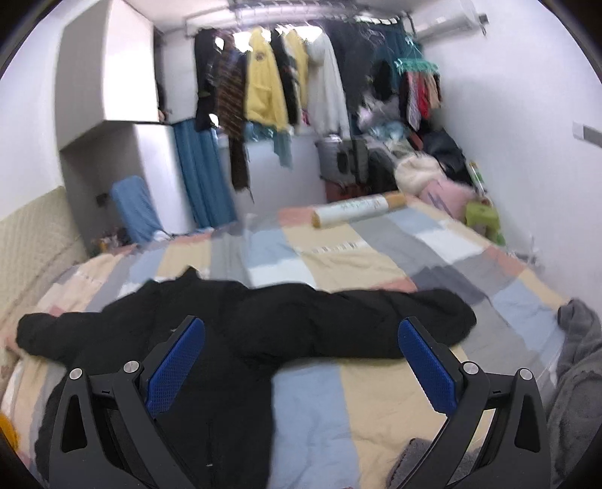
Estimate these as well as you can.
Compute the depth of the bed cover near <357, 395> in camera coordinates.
298 millimetres
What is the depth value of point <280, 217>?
967 millimetres
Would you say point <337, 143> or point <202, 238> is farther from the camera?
point <337, 143>
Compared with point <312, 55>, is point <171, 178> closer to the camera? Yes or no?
no
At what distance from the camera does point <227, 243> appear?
815 millimetres
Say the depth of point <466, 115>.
1211 millimetres
